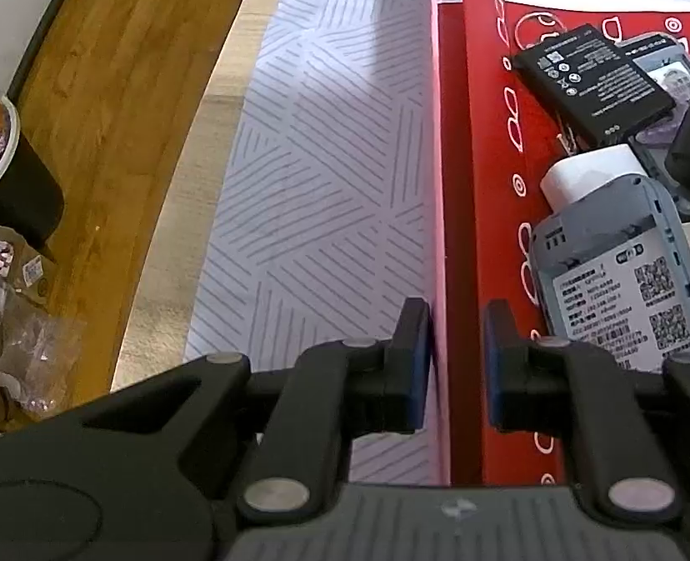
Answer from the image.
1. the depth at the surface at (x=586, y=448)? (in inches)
Approx. 2.7 inches
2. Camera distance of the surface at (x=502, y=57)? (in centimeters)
Approx. 27.7 centimeters
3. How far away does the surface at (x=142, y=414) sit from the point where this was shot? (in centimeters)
Approx. 8.7 centimeters
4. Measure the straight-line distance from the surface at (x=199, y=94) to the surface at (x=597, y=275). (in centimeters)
Approx. 115.7 centimeters
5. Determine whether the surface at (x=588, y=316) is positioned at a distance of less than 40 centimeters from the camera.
Yes
